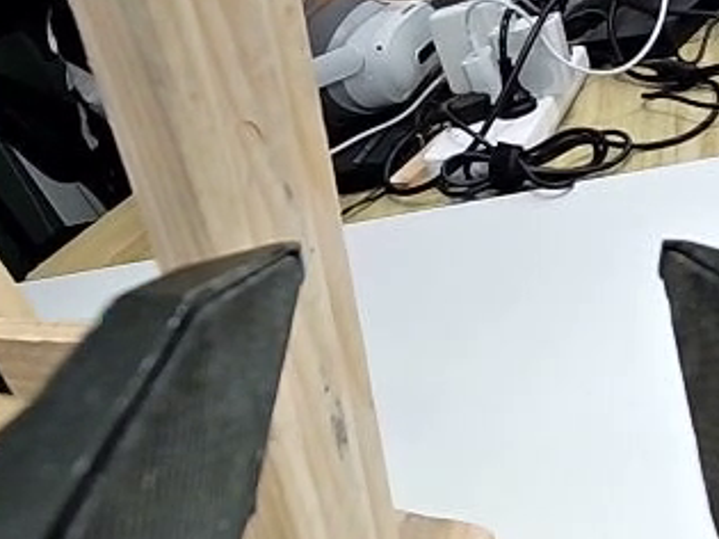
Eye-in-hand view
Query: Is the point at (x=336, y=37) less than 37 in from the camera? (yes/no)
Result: Yes
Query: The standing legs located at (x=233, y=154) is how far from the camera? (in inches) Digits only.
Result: 5.1
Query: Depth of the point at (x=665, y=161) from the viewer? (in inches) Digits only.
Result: 17.8
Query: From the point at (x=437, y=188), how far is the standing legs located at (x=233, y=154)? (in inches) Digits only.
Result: 16.6
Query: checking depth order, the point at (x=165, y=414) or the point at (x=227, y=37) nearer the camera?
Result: point at (x=165, y=414)
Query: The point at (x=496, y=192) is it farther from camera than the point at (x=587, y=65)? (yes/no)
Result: No
